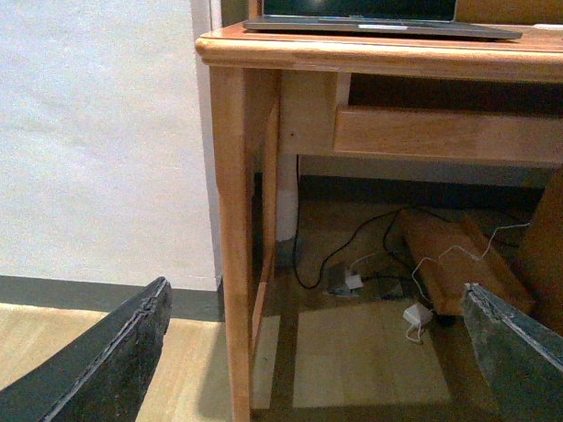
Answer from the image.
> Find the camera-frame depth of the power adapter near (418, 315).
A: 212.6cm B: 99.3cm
B: 99.3cm
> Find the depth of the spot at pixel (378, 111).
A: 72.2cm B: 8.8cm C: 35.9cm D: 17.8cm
C: 35.9cm
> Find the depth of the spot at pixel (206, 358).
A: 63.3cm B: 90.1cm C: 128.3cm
B: 90.1cm
